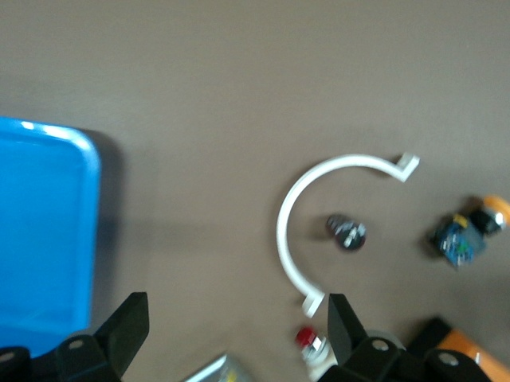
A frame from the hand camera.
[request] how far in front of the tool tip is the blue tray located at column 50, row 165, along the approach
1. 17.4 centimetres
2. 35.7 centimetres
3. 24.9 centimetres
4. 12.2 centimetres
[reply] 1
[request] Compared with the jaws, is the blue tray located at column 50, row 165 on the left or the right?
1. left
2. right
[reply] 1
